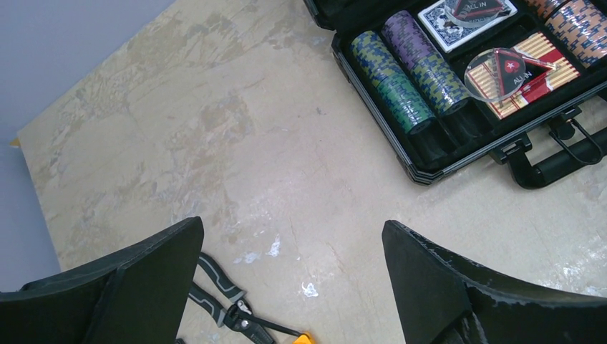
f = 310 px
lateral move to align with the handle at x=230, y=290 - Left 9.2 cm.
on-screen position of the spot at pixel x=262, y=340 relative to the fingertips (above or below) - Below.
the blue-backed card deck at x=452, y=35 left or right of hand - Right.
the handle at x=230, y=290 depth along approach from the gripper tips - 7.3 cm.
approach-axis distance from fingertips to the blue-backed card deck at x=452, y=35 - 29.0 cm.
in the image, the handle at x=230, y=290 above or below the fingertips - Below.
